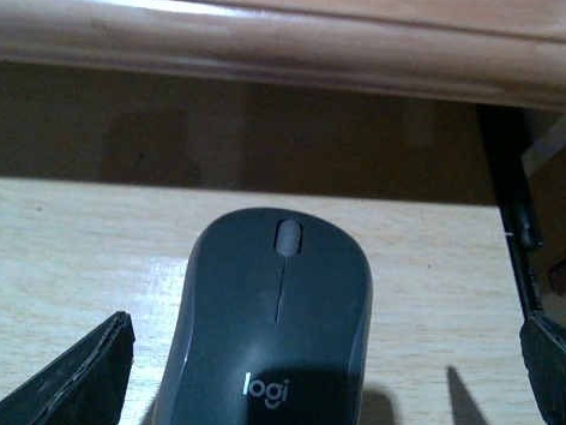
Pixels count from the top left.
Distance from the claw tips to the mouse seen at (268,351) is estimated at 2.0 cm.
